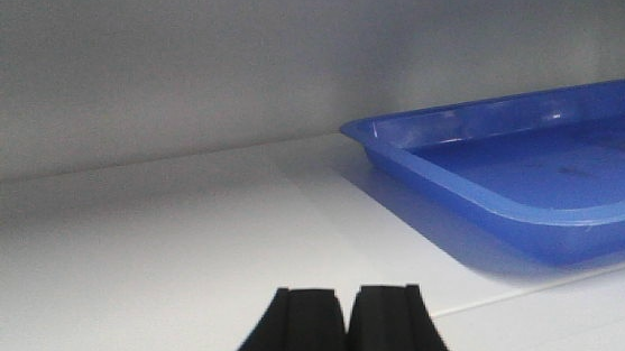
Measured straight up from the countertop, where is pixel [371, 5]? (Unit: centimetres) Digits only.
11.9
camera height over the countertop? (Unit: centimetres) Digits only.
11.7
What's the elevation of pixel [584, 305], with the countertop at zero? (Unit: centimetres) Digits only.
0.0
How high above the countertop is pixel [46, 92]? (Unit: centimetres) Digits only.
7.2
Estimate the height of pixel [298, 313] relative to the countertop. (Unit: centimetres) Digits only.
6.4
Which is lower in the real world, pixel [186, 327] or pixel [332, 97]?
pixel [186, 327]
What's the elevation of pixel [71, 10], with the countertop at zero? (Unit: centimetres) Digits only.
13.5
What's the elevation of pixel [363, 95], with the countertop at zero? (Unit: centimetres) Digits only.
3.3
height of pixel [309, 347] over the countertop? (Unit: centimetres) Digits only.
6.4
